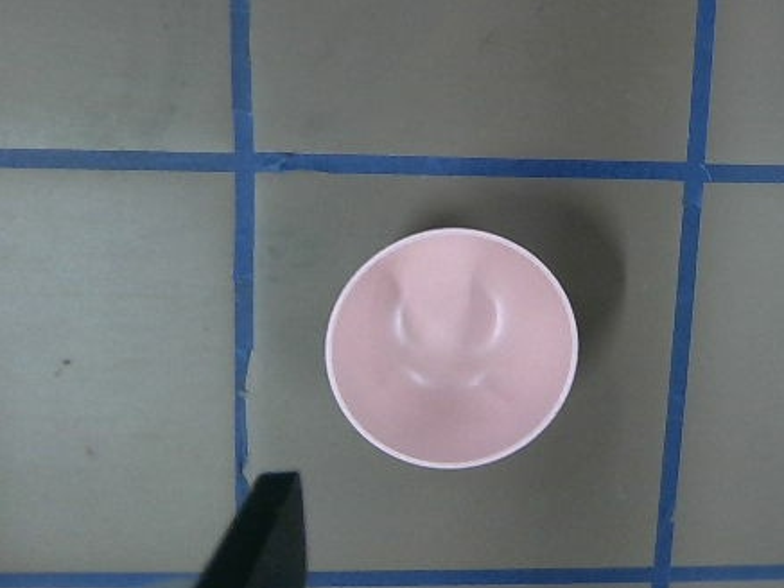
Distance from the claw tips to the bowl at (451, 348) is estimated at 281 mm.
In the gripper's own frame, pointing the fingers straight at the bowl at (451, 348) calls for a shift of 35 mm to the left and 56 mm down.
